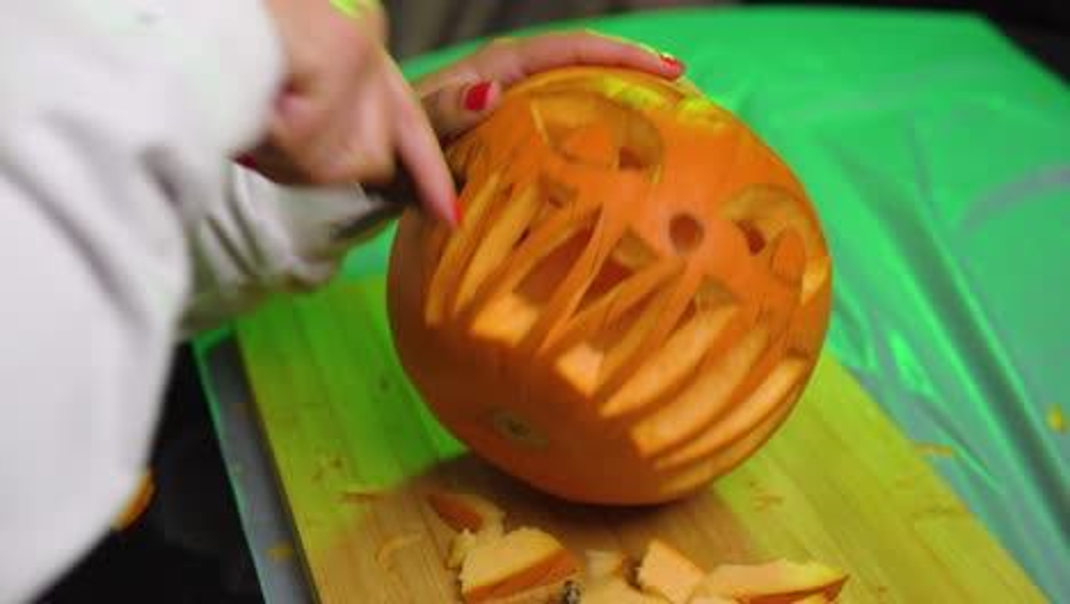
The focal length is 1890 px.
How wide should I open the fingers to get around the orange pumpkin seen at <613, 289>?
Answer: My estimate is 23.0 centimeters.
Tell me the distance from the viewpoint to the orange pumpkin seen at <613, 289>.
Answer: Estimated at 100.0 centimeters.
